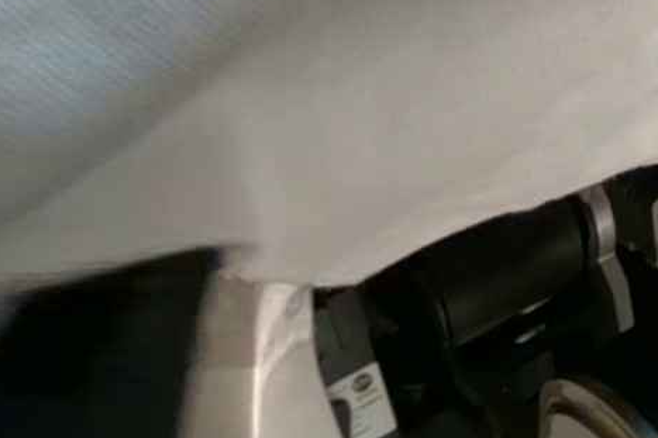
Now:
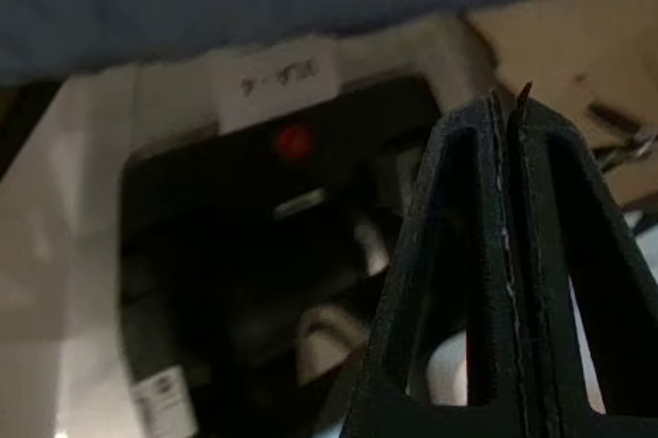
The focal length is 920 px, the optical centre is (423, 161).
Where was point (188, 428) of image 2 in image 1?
[388, 424]
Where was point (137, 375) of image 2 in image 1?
[333, 376]
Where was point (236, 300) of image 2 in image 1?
[440, 282]
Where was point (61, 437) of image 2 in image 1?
out of view
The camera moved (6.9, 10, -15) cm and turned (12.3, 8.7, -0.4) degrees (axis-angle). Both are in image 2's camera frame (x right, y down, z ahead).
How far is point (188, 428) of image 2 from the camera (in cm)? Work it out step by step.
In image 1: (388, 424)
Lens distortion: small
Without the rotation = (388, 424) rotated by (-12.3, -8.7, 0.4) degrees = (233, 662)
Parallax in y = 662 - 428 = 234 px
Pixels from centre = 662 - 161 = 501 px
Depth = (focal length * move down - pixels from centre * move ahead) / parallax = (920 * 10 - 501 * (-15)) / 234 = (9200 - (-7515)) / 234 = 16715 / 234 = 71.4 cm
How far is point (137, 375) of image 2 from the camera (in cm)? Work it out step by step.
In image 1: (333, 376)
Lens distortion: small
Without the rotation = (333, 376) rotated by (-12.3, -8.7, 0.4) degrees = (173, 608)
Parallax in y = 608 - 375 = 233 px
Pixels from centre = 608 - 161 = 447 px
Depth = (focal length * move down - pixels from centre * move ahead) / parallax = (920 * 10 - 447 * (-15)) / 233 = (9200 - (-6705)) / 233 = 15905 / 233 = 68.3 cm
